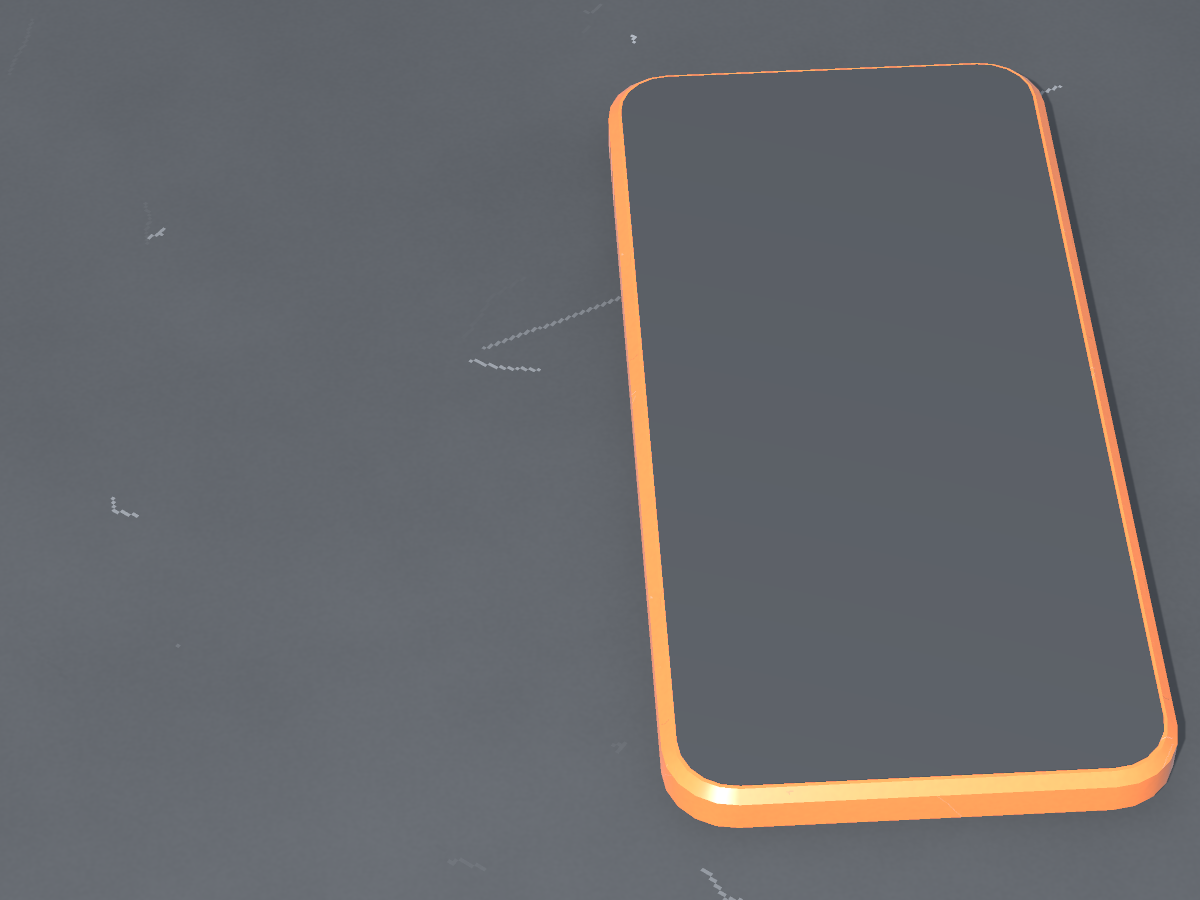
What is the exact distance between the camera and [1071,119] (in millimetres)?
528

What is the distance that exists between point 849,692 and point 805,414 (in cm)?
5.0

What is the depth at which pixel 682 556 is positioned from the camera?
1.500 feet

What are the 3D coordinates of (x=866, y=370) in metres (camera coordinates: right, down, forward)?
(0.038, -0.011, 0.481)

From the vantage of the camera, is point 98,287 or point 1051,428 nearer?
point 1051,428

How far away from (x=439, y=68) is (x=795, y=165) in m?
0.065

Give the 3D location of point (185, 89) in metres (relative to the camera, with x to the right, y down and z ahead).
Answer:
(-0.066, -0.058, 0.534)

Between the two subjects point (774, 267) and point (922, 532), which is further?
point (774, 267)

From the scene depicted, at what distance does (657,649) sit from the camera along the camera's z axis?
44.8 centimetres

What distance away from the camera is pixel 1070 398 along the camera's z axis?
477mm

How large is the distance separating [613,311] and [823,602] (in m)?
0.070

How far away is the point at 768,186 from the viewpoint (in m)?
0.506

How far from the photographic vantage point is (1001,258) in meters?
0.496

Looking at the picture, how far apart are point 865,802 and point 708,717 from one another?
0.077ft

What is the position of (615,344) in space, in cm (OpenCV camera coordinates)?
(0.2, -1.6, 49.6)

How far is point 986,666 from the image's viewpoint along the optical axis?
44.4 cm

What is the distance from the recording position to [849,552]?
45.8 centimetres

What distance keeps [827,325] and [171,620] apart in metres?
0.104

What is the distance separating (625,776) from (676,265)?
0.289ft

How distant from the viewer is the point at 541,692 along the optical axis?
0.452 metres
